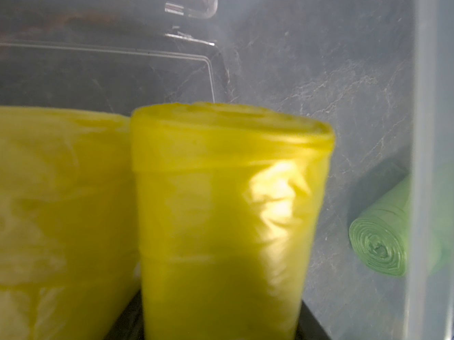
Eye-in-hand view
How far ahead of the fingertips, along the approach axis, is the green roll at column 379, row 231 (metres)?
0.080 m.

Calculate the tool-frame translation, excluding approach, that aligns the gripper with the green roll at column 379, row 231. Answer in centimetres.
Right by 13.7 cm; down by 4.1 cm.

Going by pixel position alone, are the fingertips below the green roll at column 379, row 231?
Yes.

